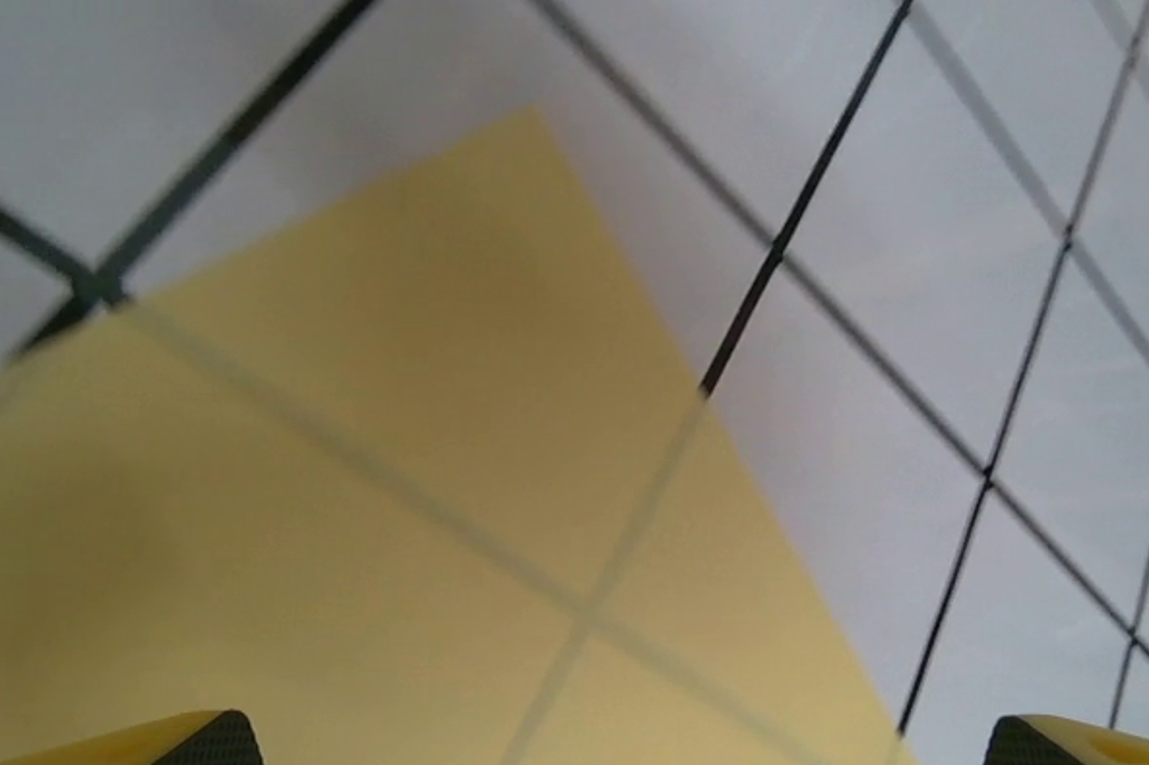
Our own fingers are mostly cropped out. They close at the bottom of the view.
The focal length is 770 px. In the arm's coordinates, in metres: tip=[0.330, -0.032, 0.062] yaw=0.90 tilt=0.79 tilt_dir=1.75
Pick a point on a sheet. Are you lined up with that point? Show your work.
Sheet: at (423, 620)
Where the gripper would land if lowered straight down: (456, 684)
Error right in the picture ≈ -0.006 m
Error up in the picture ≈ 0.012 m
Picture right, in the arm's axes = (cos(yaw), sin(yaw)) = (cos(0.90), sin(0.90)) = (0.622, 0.783)
Picture up, in the arm's axes = (-sin(yaw), cos(yaw)) = (-0.783, 0.622)
Move = error right × picture right + error up × picture up = -0.006 × (0.622, 0.783) + 0.012 × (-0.783, 0.622) = (-0.013, 0.003) m
Goal = tip + move = (0.330, -0.032) + (-0.013, 0.003) = (0.317, -0.029) m
Length of the move = √((-0.013)² + 0.003²) = 0.013 m
Lined up (within 0.02 m)? 0.013 < 0.02, so yes
